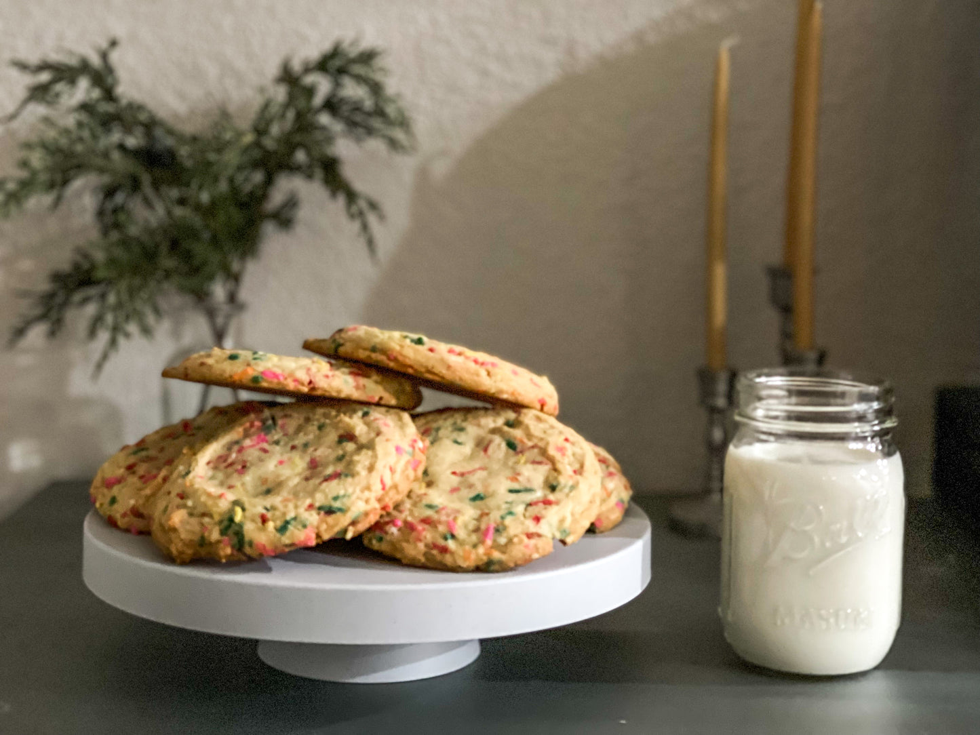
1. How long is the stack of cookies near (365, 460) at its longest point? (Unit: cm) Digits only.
21.3
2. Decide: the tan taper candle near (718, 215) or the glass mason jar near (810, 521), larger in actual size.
tan taper candle
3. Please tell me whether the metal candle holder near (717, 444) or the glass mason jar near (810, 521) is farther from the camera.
metal candle holder
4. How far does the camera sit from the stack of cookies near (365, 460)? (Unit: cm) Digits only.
62.6
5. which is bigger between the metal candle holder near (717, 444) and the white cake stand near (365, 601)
white cake stand
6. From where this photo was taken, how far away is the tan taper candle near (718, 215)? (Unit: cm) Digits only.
92.6
